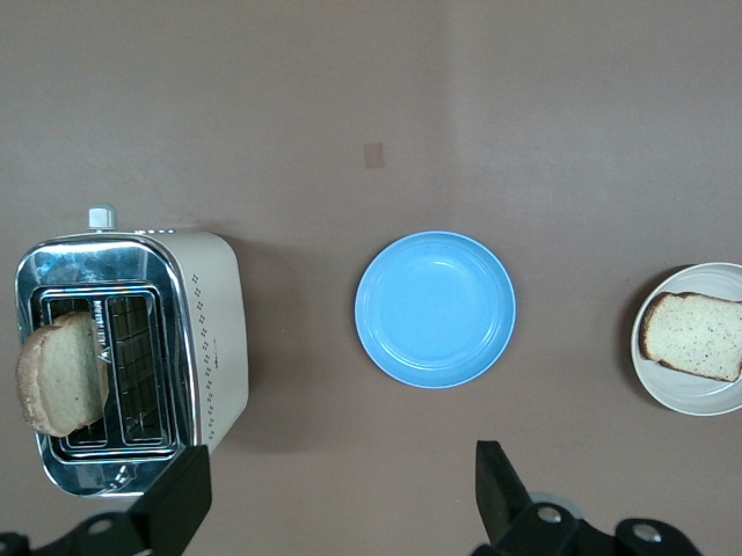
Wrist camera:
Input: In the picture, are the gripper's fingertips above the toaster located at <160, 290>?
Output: No.
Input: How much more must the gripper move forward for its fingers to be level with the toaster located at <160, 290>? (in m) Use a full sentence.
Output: The axial distance from the jaws to the toaster located at <160, 290> is 0.234 m.
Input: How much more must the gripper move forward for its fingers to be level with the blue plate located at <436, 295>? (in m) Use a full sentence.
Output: The axial distance from the jaws to the blue plate located at <436, 295> is 0.409 m.
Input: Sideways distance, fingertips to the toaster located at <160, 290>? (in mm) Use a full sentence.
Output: Measured left/right from the fingertips, the toaster located at <160, 290> sits 179 mm to the left.
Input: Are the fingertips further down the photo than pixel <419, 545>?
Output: No.
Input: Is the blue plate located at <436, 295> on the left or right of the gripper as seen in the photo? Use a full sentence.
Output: For alignment with the blue plate located at <436, 295>, the direction of travel is right.
